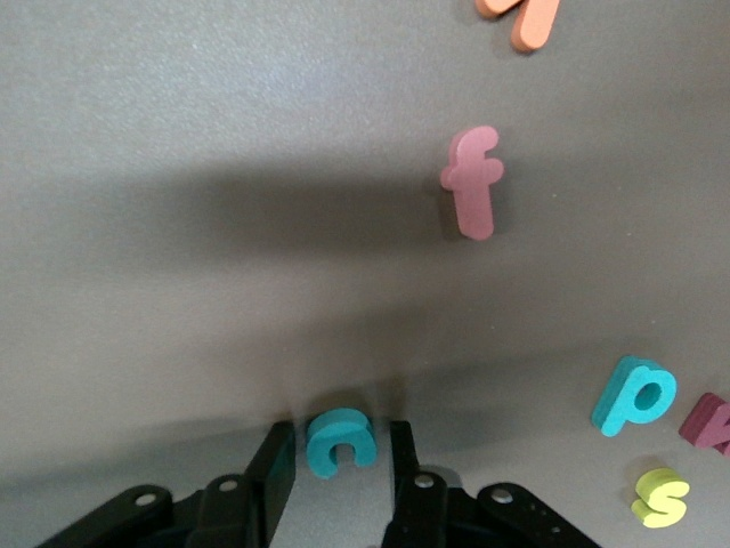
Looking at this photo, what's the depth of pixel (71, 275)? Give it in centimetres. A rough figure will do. 13 cm
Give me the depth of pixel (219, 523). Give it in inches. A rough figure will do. 4 in
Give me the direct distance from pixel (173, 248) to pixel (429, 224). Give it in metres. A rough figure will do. 0.08 m
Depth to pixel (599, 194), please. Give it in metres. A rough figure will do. 0.14 m
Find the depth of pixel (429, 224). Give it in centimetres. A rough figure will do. 14 cm
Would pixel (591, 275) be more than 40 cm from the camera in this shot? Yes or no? no
